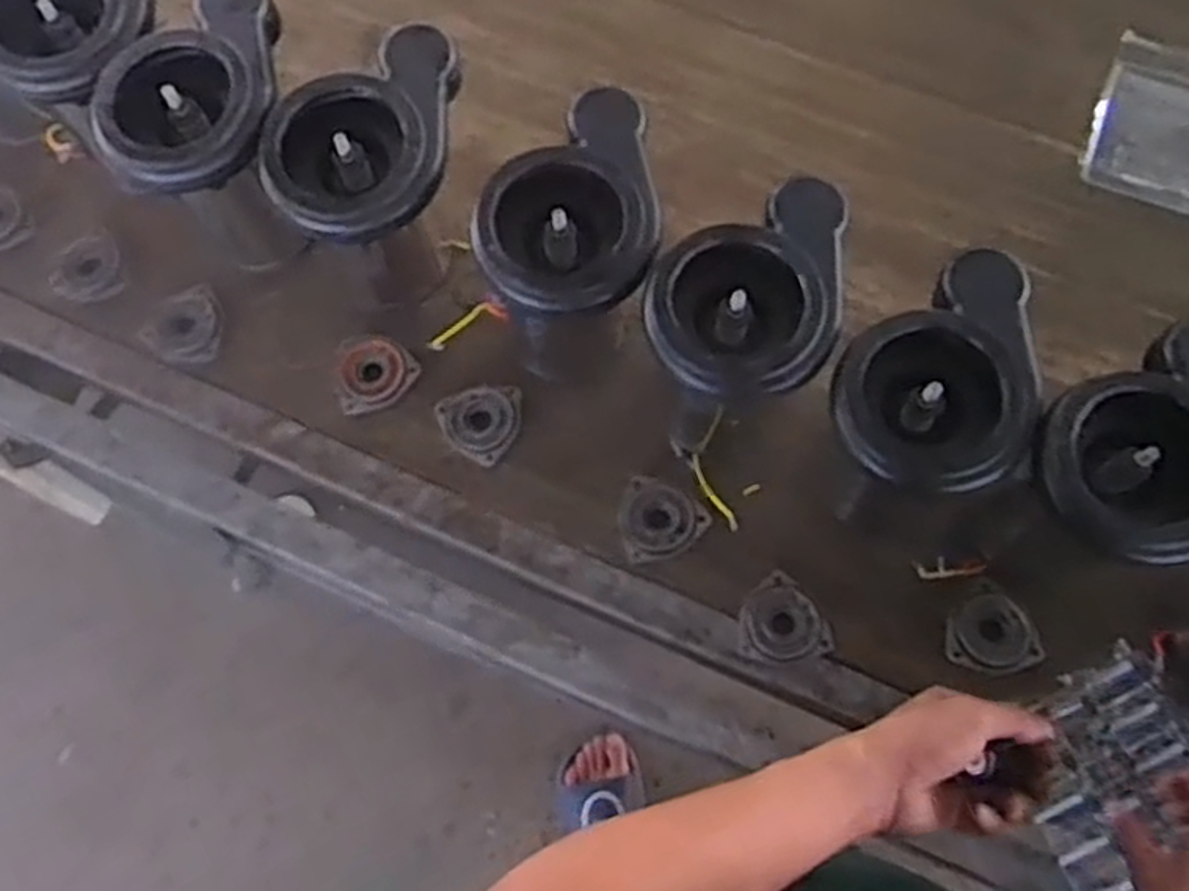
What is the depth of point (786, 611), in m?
0.785
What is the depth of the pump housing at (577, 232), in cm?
78.5
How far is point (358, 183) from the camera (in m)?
0.738
